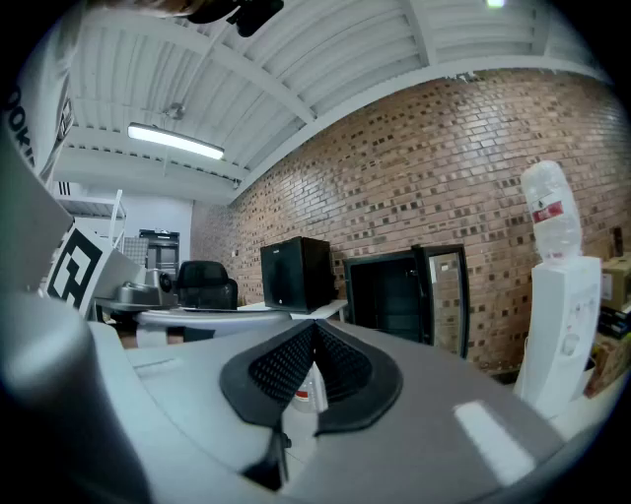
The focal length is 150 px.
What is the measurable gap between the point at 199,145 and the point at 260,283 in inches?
73.59

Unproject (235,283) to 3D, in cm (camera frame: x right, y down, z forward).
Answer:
(-59.2, 26.3, 99.3)

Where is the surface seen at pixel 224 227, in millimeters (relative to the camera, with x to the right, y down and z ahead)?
(-1943, -426, 2841)

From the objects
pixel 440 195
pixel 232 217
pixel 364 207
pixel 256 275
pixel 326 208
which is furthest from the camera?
pixel 232 217

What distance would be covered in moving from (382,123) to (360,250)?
1.072 meters

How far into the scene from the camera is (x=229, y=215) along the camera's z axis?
269.8 cm

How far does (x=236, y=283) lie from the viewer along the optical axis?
100.5cm

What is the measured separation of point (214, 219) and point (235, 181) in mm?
1435

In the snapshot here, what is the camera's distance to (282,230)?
1620mm

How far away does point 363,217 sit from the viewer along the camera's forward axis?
1063 millimetres

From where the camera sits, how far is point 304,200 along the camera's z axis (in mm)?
1435

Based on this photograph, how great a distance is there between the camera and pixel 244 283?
2.162m

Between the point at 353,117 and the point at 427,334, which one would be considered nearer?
the point at 427,334

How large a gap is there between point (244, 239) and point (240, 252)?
9.52 inches

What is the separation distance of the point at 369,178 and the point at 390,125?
1.646 ft

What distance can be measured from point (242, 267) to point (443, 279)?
243.4 cm

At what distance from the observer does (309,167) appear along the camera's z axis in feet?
4.653

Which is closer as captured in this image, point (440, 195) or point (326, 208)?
point (440, 195)

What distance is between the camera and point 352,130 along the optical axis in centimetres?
111.8

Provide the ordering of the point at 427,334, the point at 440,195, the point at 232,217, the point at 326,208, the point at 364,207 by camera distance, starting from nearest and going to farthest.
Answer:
1. the point at 427,334
2. the point at 440,195
3. the point at 364,207
4. the point at 326,208
5. the point at 232,217

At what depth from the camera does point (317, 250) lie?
1028mm

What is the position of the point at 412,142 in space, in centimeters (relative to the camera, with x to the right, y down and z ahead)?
(68.9, -76.0, 82.3)

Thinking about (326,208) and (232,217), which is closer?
(326,208)
